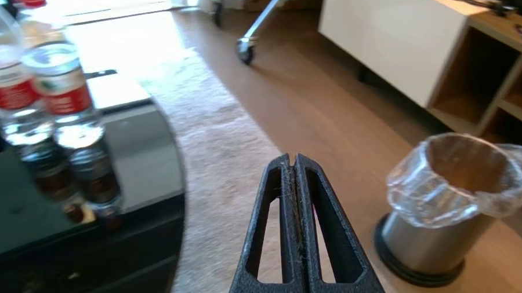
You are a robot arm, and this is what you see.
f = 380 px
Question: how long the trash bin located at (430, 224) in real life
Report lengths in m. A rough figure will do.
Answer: Roughly 0.37m.

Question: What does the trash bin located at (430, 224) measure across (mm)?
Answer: Roughly 211mm.

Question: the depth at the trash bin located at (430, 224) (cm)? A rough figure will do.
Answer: Roughly 69cm.

